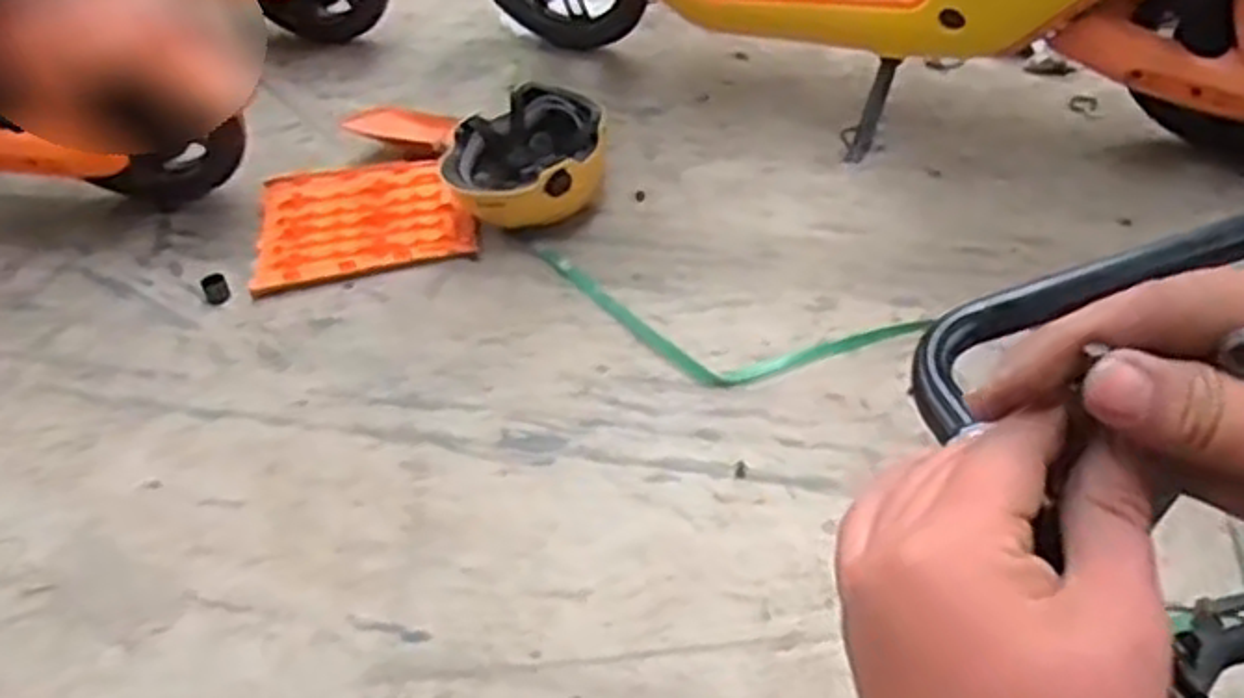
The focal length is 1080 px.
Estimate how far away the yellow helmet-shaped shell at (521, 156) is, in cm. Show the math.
Opposite edges: (439, 164), (605, 164)
Physical size ≈ 24.7 cm
Apparent size = 605 - 439 = 166 px
Distance = focal length · physical size / apparent size = 1080 · 24.7 / 166 = 160.7 cm
